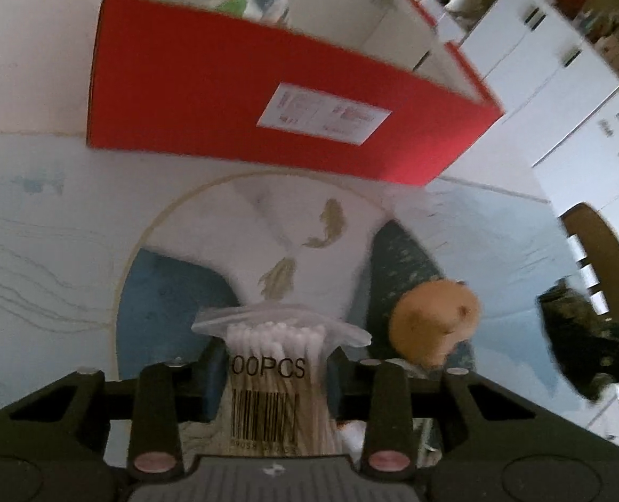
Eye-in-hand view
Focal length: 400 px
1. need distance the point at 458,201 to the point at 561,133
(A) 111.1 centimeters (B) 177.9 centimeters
(B)
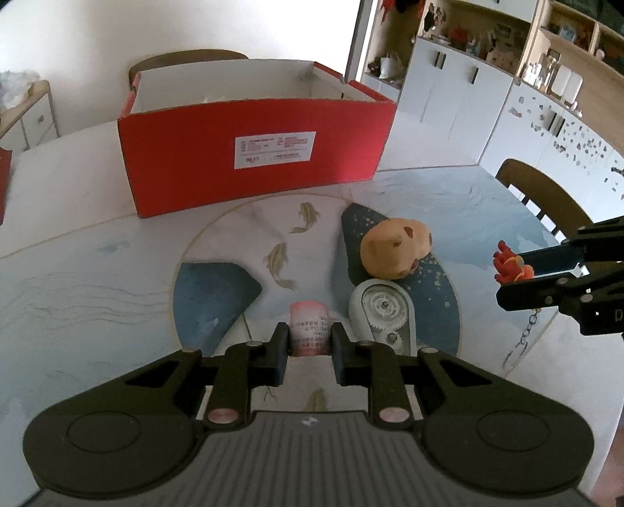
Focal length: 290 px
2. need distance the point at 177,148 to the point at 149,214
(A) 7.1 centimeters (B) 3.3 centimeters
(A)
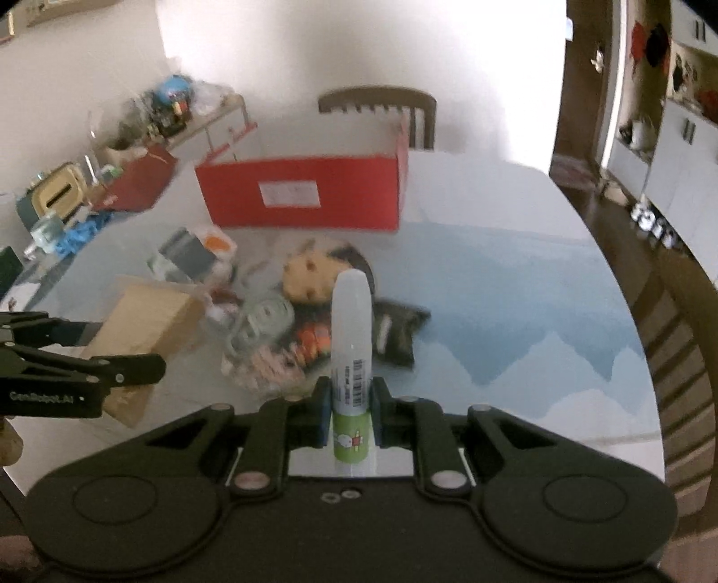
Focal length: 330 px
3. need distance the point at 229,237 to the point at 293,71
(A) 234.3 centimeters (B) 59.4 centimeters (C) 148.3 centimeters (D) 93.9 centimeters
(D)
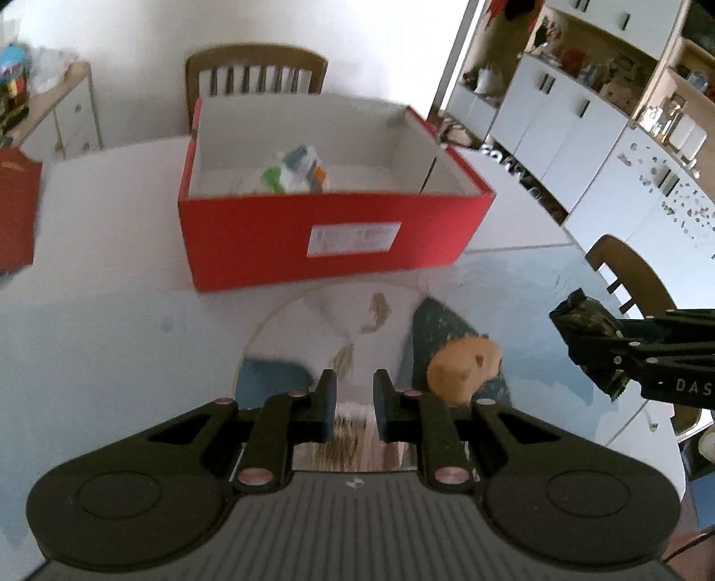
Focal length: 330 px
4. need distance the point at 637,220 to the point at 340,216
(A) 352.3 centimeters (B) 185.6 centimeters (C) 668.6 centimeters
(B)
